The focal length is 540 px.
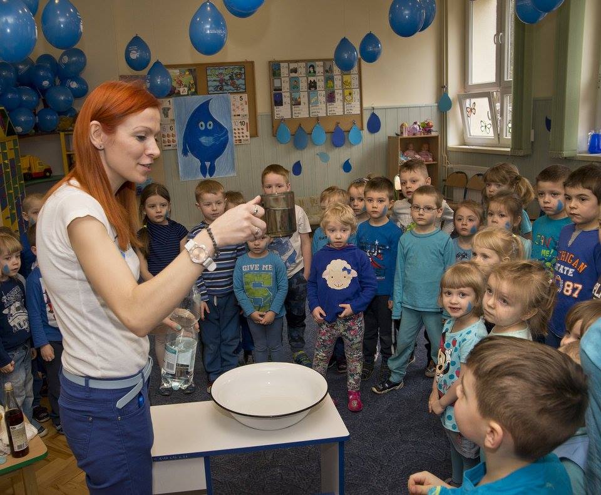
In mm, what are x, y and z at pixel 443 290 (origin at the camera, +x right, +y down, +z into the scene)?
(627, 187, 2357)

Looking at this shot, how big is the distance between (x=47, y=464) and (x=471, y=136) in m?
6.24

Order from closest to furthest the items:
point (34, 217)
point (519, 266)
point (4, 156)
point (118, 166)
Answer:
point (118, 166) < point (519, 266) < point (34, 217) < point (4, 156)

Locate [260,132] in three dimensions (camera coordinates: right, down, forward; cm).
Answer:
(-51, -145, 679)

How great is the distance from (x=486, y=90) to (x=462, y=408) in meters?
6.34

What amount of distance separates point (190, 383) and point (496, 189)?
8.04 ft

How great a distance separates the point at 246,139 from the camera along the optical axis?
6.76m

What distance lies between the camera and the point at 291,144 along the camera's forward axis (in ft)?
22.7

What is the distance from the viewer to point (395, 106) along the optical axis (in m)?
7.17

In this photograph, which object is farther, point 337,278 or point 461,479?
point 337,278

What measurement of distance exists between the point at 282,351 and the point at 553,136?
375cm

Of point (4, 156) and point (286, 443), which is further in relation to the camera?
point (4, 156)

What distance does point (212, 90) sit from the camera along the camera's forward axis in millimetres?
6539

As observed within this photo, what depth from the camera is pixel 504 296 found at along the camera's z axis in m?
2.03

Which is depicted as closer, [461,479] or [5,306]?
[461,479]

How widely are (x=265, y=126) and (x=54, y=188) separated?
5655mm

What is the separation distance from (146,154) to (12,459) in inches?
51.0

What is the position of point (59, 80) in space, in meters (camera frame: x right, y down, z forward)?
(-2.59, -1.79, 5.77)

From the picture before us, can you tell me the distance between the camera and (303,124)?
688 cm

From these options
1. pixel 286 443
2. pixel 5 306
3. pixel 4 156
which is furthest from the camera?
pixel 4 156

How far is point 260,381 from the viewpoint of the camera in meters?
1.89

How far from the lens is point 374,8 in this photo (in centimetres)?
692

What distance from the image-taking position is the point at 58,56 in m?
6.02
